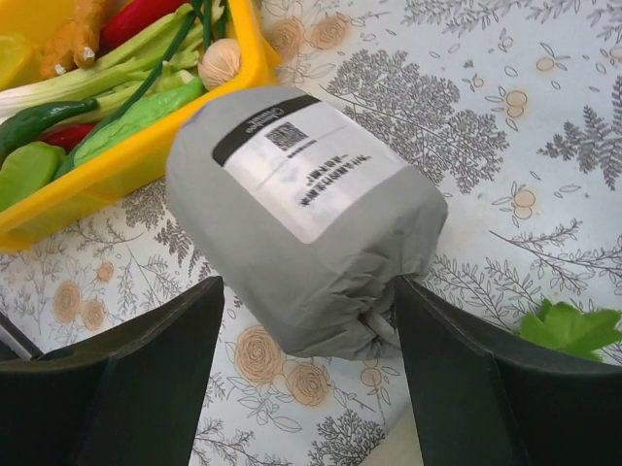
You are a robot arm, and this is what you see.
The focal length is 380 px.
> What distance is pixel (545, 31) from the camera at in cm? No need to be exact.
22 cm
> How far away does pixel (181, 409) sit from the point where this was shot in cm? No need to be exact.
10 cm
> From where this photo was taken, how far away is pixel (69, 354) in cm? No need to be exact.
7 cm
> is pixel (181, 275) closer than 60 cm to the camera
yes
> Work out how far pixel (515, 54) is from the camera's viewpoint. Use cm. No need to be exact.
22 cm
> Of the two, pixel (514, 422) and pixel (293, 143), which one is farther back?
pixel (293, 143)
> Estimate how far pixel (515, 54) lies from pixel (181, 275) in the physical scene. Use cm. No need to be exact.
28 cm
